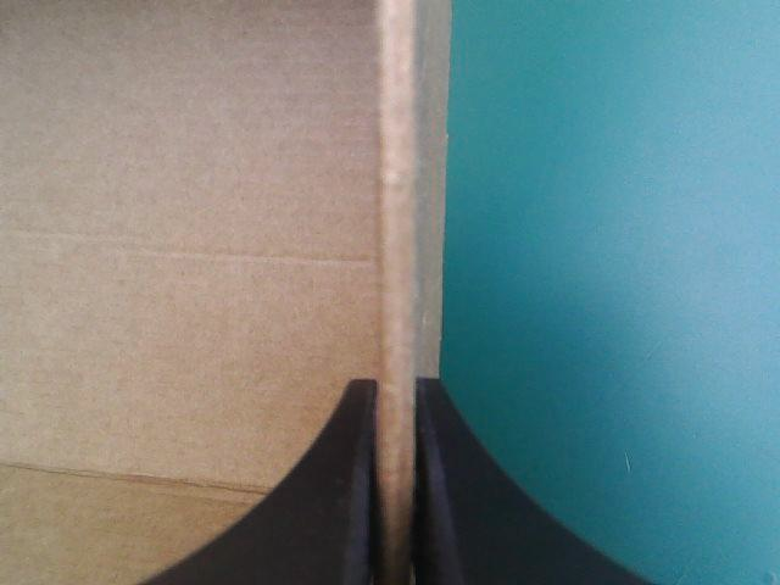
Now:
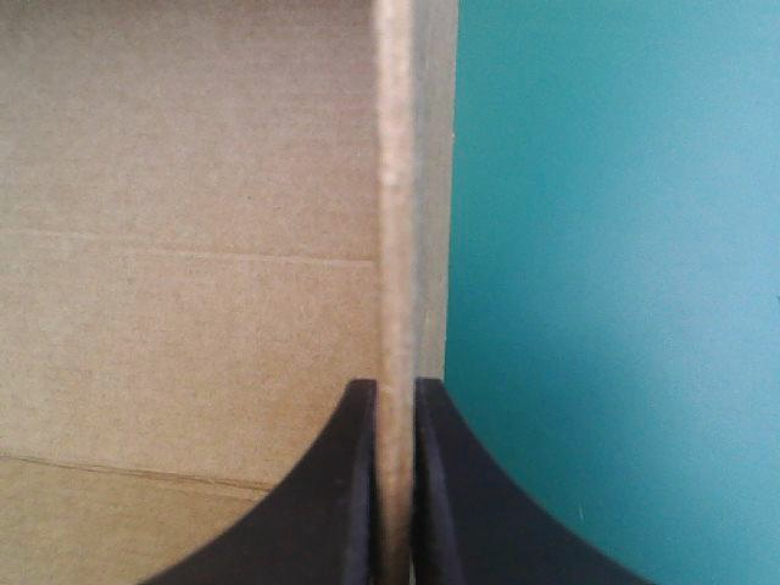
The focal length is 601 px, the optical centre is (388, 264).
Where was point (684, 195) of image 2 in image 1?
[731, 128]
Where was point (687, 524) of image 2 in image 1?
[741, 471]
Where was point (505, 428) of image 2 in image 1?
[542, 379]
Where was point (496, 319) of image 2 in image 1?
[529, 268]
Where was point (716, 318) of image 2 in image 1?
[768, 257]
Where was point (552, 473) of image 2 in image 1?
[595, 423]
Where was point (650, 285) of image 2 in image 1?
[696, 225]
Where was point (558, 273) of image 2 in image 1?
[595, 216]
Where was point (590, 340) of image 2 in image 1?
[632, 285]
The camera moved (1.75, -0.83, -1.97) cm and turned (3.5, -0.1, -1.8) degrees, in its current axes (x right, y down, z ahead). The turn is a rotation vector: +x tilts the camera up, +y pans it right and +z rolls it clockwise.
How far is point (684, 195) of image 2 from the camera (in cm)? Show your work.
In image 1: (731, 128)
Lens distortion: small
Without the rotation = (731, 128) rotated by (-3.5, 0.1, 1.8) degrees = (732, 177)
Shift in x = 732 - 684 = 48 px
Pixels from centre = 732 - 388 = 344 px
Depth = (focal length * move right - pixels from centre * move ahead) / shift = (601 * 1.75 - 344 * (-1.97)) / 48 = (1051.75 - (-677.68)) / 48 = 1729.43 / 48 = 36.0 cm
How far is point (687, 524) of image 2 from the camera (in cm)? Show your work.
In image 1: (741, 471)
Lens distortion: small
Without the rotation = (741, 471) rotated by (-3.5, 0.1, 1.8) degrees = (743, 525)
Shift in x = 743 - 687 = 56 px
Pixels from centre = 743 - 388 = 355 px
Depth = (focal length * move right - pixels from centre * move ahead) / shift = (601 * 1.75 - 355 * (-1.97)) / 56 = (1051.75 - (-699.35)) / 56 = 1751.1 / 56 = 31.3 cm
